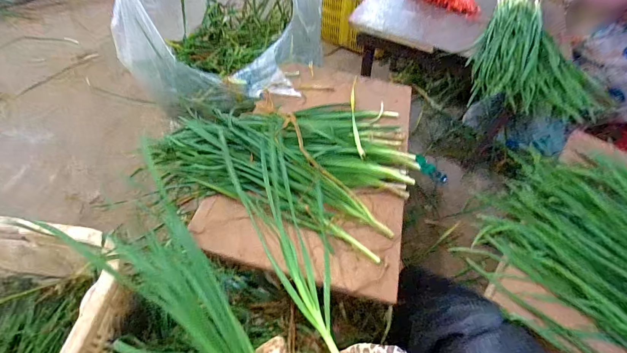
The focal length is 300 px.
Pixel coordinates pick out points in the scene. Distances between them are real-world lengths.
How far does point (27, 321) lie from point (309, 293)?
0.590 meters

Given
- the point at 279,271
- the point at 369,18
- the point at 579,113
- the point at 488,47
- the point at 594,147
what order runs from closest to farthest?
the point at 279,271, the point at 594,147, the point at 579,113, the point at 488,47, the point at 369,18

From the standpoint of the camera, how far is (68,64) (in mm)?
1278

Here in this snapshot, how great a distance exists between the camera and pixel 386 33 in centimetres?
83.2

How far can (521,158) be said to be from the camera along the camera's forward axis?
57.1 centimetres

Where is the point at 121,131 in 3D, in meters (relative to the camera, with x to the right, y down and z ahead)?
(-0.685, -0.159, 1.077)

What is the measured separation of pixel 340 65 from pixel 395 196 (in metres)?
1.116

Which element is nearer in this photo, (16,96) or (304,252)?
(304,252)

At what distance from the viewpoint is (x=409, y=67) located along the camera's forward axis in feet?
4.370

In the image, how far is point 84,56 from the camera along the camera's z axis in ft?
4.298

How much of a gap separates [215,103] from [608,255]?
30.43 inches

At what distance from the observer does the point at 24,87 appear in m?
1.184

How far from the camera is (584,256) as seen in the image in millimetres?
433

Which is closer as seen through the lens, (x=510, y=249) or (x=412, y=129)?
(x=510, y=249)

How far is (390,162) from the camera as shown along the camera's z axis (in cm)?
57.3

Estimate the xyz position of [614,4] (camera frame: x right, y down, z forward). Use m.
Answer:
(0.779, -0.446, 0.782)

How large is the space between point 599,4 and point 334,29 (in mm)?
924

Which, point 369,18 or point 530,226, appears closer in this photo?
point 530,226

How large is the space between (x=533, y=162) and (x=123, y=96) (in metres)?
1.324

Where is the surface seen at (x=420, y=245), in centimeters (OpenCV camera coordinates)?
(31.4, 20.4, 88.6)

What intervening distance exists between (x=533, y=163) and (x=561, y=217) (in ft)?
0.399

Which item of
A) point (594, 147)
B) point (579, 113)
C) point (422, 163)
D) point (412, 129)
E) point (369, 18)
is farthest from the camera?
point (412, 129)

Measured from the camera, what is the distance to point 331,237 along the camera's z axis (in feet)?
1.625
